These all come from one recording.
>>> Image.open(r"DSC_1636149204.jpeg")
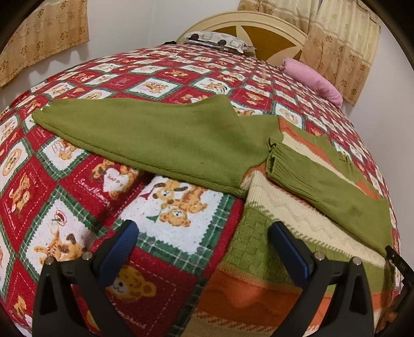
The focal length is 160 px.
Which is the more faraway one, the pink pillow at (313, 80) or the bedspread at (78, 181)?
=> the pink pillow
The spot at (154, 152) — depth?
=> 14.9 centimeters
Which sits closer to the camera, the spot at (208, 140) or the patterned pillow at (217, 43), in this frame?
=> the spot at (208, 140)
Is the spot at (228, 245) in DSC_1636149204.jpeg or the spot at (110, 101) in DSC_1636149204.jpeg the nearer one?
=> the spot at (228, 245) in DSC_1636149204.jpeg
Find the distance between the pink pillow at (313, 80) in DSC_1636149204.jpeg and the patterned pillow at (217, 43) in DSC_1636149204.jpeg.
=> 80.8 centimeters
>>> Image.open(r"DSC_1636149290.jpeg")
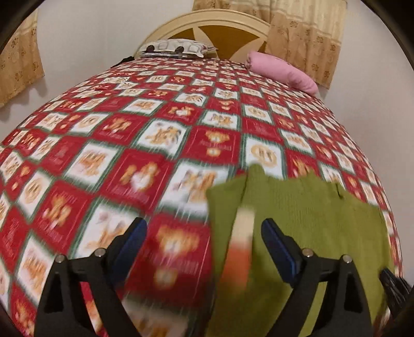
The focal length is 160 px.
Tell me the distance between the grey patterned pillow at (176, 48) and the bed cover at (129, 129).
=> 111.3 centimeters
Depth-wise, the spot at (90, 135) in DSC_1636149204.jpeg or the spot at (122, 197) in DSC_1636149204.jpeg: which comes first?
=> the spot at (122, 197) in DSC_1636149204.jpeg
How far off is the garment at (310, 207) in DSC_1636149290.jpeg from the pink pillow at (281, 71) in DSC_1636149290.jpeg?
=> 101.4 centimeters
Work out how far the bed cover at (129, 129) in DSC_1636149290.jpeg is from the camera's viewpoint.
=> 26.3 centimeters
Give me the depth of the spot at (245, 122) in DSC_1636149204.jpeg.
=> 22.0 centimeters
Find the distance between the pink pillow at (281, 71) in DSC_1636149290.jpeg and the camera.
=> 78.0 centimeters
